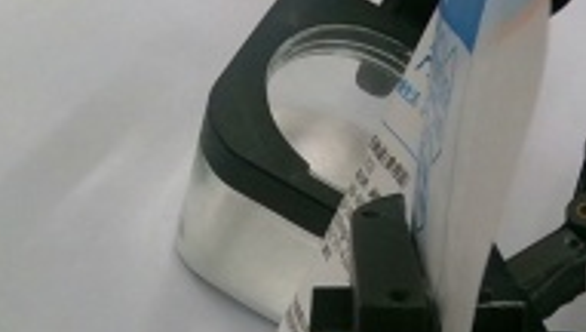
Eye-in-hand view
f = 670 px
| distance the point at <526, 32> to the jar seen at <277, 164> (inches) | 3.9 |
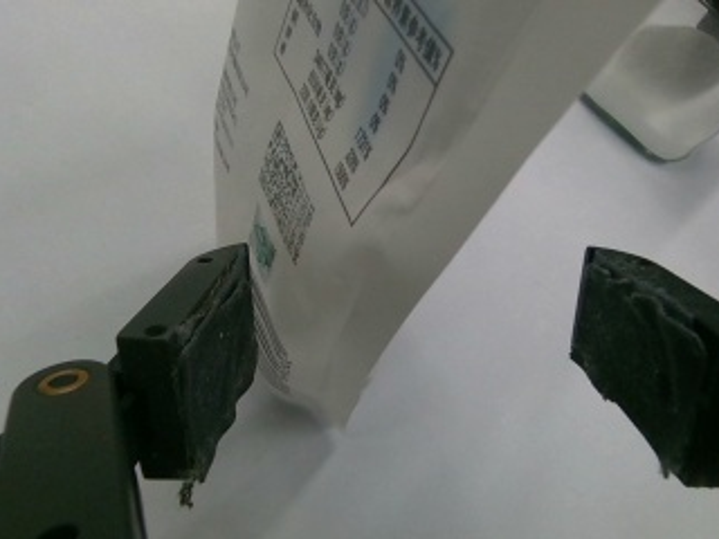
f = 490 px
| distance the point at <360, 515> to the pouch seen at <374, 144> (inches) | 4.1 |
